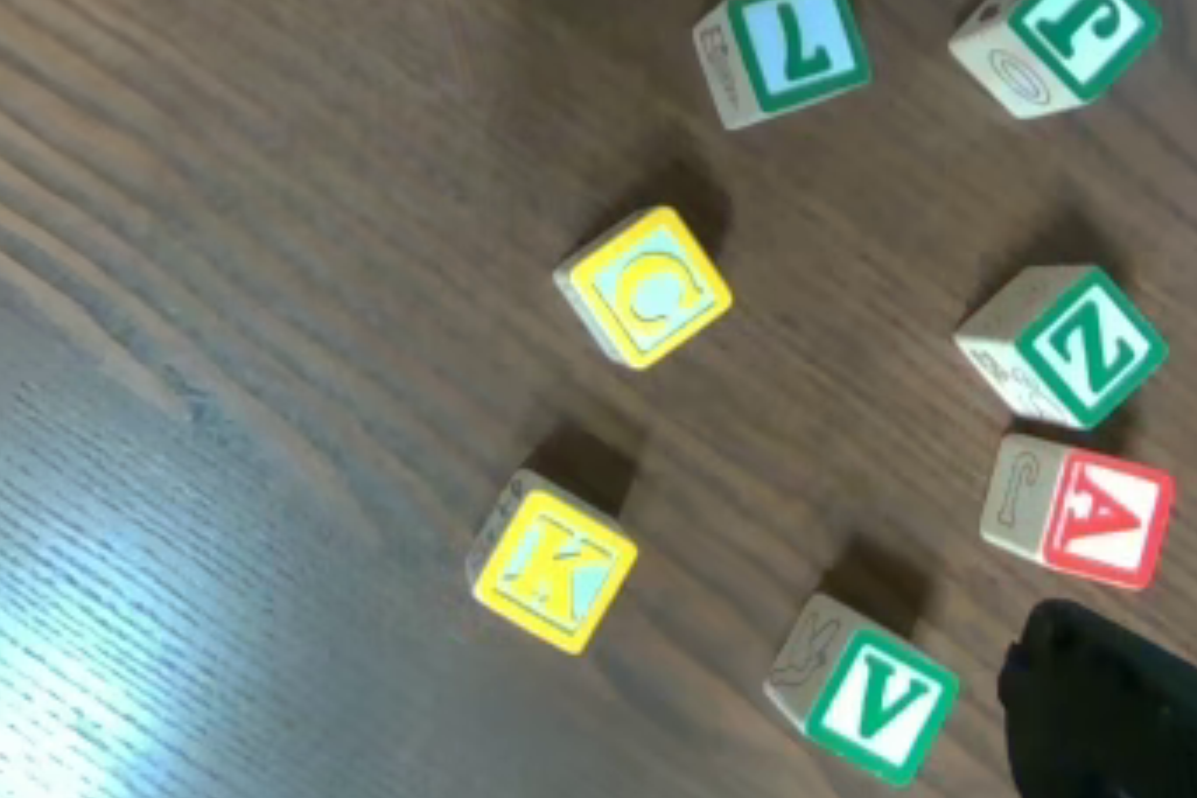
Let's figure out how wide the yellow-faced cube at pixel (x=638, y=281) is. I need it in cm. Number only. 3.3
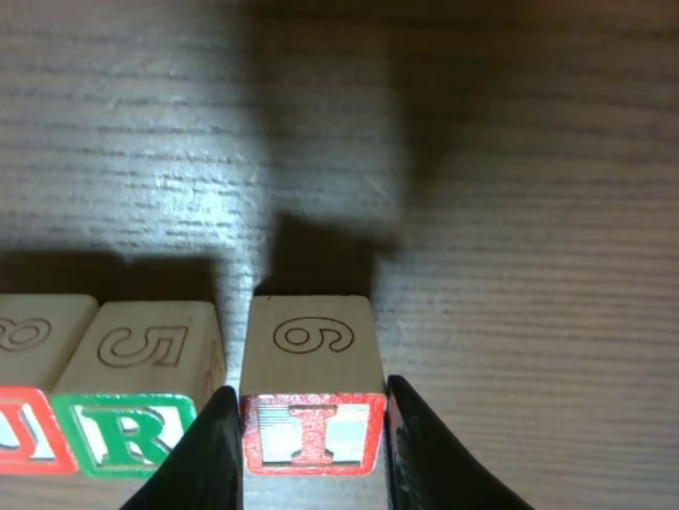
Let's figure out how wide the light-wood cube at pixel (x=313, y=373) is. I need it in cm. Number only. 2.8
